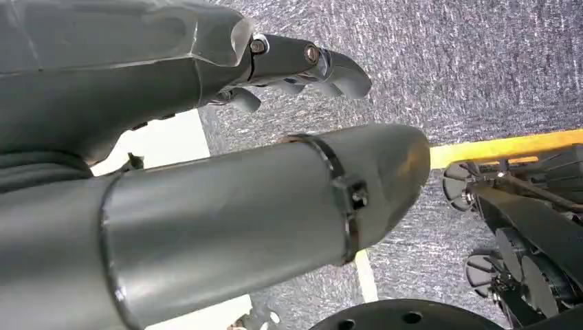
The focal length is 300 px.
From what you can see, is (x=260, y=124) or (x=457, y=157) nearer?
(x=457, y=157)

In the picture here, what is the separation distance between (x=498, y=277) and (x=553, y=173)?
20.3cm

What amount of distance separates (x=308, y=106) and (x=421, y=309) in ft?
2.11

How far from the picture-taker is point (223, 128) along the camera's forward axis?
3.253 ft

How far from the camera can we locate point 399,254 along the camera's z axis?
665 mm

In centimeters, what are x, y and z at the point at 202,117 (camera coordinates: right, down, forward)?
(-31.2, -17.6, 105.5)

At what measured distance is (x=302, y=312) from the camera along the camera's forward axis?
91.2cm

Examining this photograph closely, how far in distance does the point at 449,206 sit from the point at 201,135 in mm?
813

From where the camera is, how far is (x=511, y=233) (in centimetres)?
29.6

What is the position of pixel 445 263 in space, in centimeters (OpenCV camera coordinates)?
(31.6, 19.7, 60.3)

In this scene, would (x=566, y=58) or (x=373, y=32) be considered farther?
(x=373, y=32)

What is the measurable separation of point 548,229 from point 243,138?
2.545ft

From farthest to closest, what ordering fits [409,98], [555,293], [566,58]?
[409,98], [566,58], [555,293]

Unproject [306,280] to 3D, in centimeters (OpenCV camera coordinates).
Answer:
(4.8, 33.5, 87.5)

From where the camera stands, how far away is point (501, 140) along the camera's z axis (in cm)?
49.0

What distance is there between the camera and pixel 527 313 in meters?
0.42

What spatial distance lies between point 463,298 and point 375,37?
0.55m

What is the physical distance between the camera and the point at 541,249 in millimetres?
251

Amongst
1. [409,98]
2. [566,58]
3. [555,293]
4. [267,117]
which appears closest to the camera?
[555,293]

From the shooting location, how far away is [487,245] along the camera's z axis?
547 millimetres

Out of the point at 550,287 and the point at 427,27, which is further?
the point at 427,27

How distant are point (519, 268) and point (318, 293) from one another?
2.117ft

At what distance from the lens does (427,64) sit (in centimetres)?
54.5
